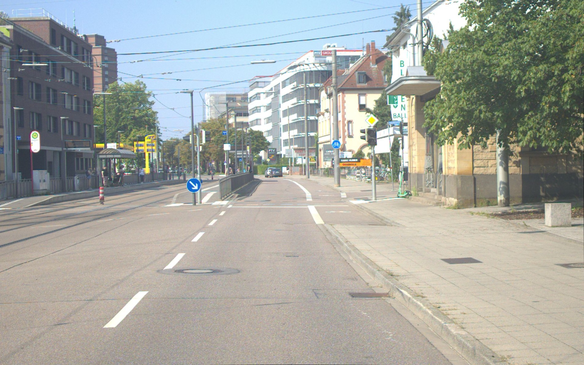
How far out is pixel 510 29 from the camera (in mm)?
25644

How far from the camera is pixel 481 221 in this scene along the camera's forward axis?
84.9 feet

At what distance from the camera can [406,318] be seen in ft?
36.2

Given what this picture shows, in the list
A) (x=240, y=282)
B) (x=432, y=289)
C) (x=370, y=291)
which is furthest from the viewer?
(x=240, y=282)

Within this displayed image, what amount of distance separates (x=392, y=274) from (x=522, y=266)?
6.73 feet

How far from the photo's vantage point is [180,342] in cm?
942

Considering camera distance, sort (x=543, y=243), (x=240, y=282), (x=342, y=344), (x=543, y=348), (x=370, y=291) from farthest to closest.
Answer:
1. (x=543, y=243)
2. (x=240, y=282)
3. (x=370, y=291)
4. (x=342, y=344)
5. (x=543, y=348)

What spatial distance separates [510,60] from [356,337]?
1693 cm

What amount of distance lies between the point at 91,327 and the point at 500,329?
13.2 feet

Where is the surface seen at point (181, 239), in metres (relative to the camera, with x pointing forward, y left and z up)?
(22.95, 2.39, -1.32)

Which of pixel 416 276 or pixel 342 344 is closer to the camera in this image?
pixel 342 344

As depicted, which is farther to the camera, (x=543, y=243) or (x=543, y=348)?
(x=543, y=243)

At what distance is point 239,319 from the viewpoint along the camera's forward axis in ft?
36.1

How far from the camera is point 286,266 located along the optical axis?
16660 millimetres

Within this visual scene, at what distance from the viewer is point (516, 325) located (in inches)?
379

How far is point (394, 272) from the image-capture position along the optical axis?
1475cm

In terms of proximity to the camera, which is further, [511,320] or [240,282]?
[240,282]

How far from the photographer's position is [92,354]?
878cm

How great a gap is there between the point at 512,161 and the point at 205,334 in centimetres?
2315

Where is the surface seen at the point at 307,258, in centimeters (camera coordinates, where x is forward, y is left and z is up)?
(1833, -30, -140)

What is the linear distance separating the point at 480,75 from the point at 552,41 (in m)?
1.91

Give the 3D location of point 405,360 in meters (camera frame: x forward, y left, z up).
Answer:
(8.58, -0.95, -1.49)

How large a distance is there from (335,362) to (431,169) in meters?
33.8
